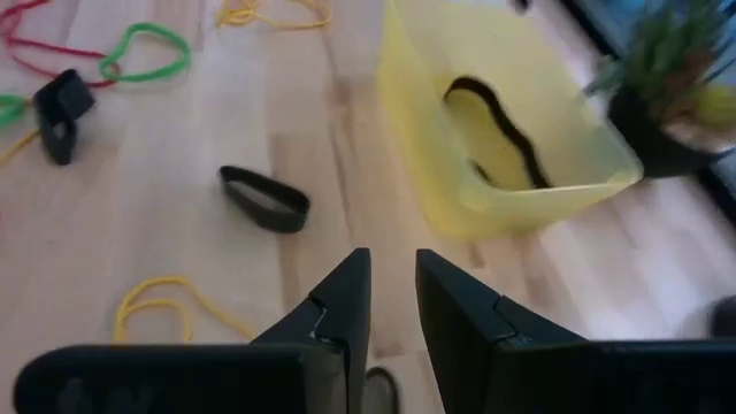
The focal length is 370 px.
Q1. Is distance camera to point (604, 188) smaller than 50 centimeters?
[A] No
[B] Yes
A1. B

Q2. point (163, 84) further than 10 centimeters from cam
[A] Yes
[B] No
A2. A

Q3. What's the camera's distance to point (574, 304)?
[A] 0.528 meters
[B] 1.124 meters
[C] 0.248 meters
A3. C

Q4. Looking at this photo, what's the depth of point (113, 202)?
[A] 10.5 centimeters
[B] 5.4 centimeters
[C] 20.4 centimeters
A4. C

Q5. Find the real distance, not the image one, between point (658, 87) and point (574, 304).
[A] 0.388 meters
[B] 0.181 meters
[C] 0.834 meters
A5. B

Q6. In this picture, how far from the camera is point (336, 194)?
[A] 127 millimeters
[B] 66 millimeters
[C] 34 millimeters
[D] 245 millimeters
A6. D

